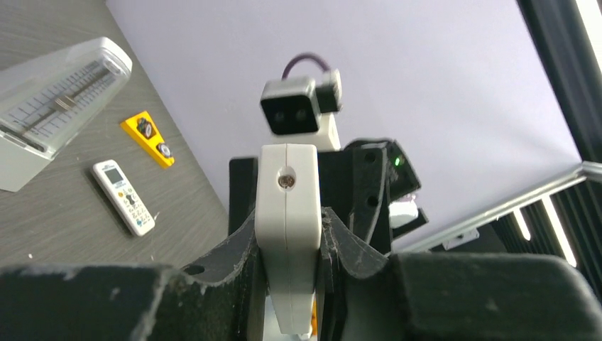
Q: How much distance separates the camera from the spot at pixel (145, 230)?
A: It's roughly 49.6 centimeters from the lens.
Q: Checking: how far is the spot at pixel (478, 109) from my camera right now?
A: Looks like 80.8 centimeters.
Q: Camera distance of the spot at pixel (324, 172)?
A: Maybe 23.3 centimeters.
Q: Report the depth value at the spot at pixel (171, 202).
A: Somewhere near 63.9 centimeters.
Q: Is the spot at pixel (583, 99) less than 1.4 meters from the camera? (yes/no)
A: No
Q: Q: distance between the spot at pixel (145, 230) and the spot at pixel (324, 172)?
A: Approximately 39.0 centimeters.
